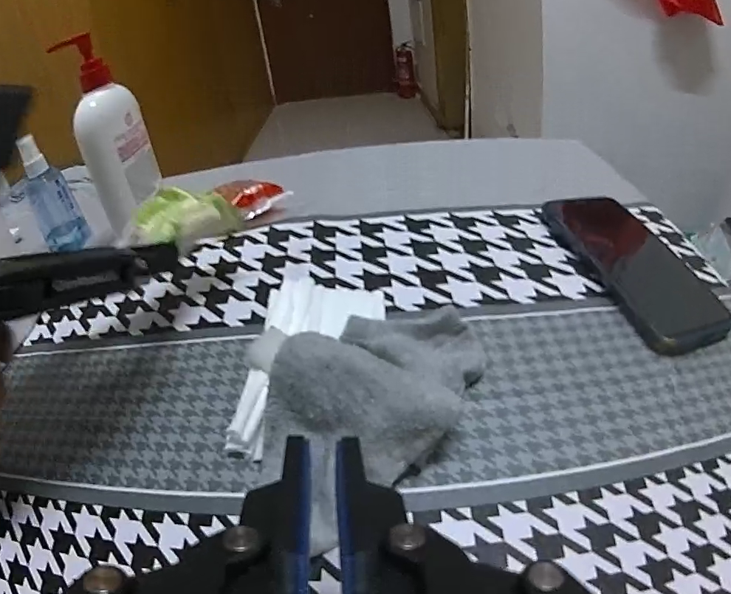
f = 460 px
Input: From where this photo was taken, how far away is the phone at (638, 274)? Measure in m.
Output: 0.261m
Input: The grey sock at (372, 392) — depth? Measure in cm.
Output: 18.1cm
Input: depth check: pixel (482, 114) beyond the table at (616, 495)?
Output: yes
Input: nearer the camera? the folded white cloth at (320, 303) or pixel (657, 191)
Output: the folded white cloth at (320, 303)
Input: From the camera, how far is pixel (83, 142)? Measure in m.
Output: 0.291m
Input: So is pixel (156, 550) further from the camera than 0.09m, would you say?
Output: yes
